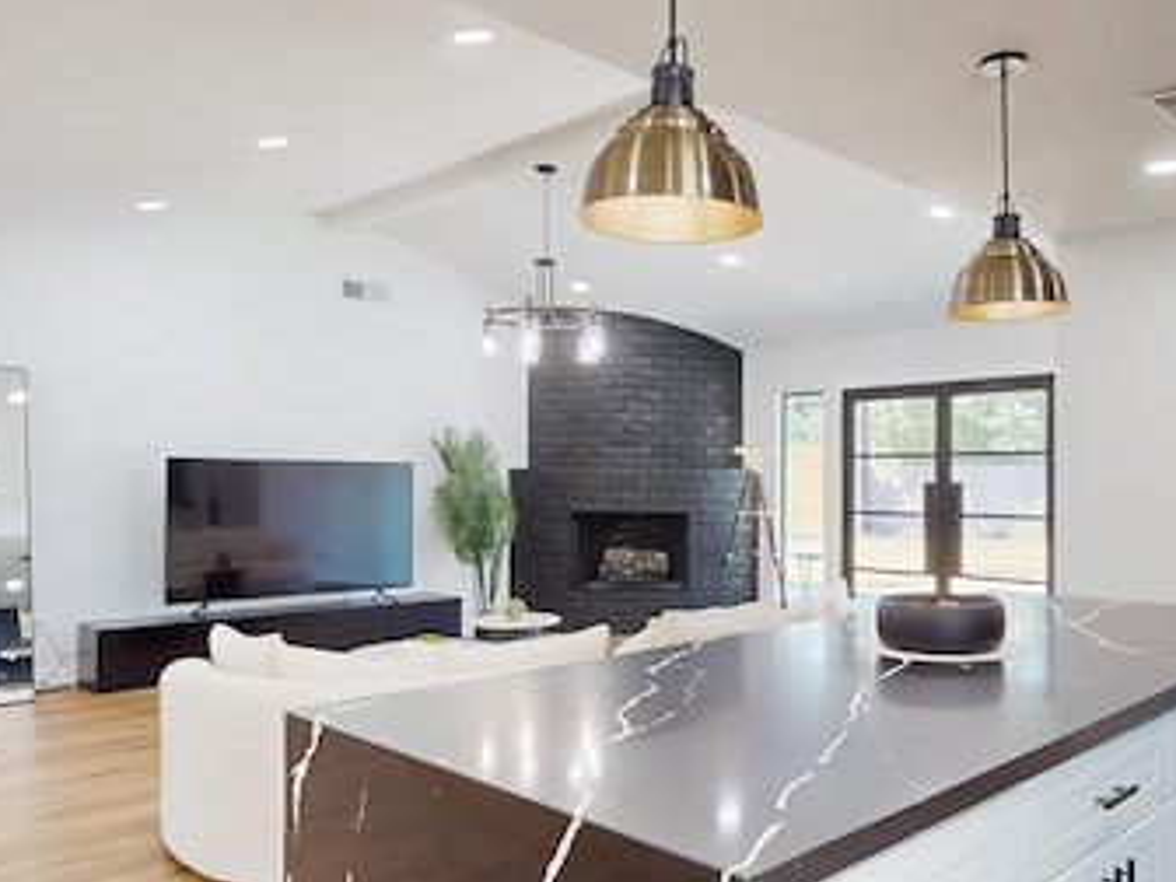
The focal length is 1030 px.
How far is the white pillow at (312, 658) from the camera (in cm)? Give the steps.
Endpoints: (276, 658), (358, 670)
Actual size ≈ 27.6 cm
Apparent size = √((358 - 276)² + (670 - 658)²) = 83 px
Depth = focal length × actual size / apparent size = 1030 × 27.6 / 83 = 342.5 cm
